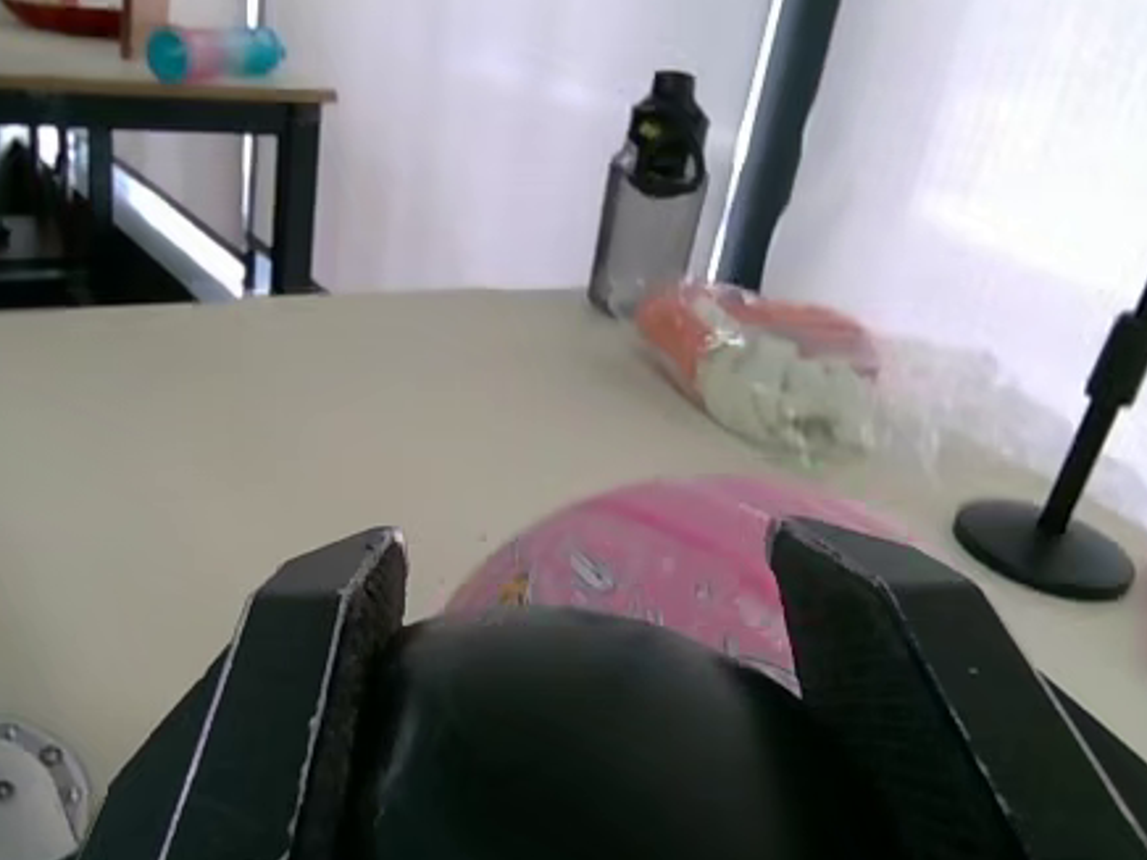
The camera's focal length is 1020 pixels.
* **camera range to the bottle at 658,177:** 88.0 cm
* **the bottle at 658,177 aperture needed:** 8.1 cm
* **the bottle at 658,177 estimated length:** 20.6 cm
